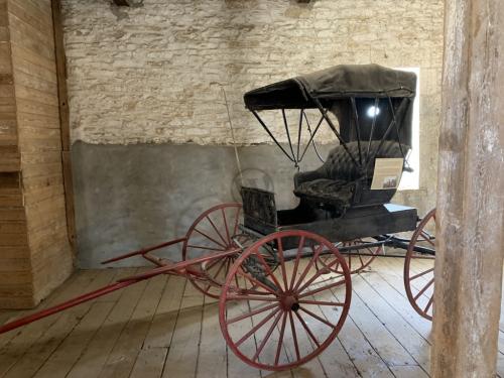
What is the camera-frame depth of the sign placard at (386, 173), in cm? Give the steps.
Edges: (372, 174), (402, 173)
Actual span parallel to the image plane ≈ 21.5 cm
Apparent span = √((402 − 372)² + (174 − 173)²) = 30 px
Focal length ≈ 420 px
Depth = focal length × actual span ÷ apparent span = 420 × 21.5 ÷ 30 = 301.0 cm
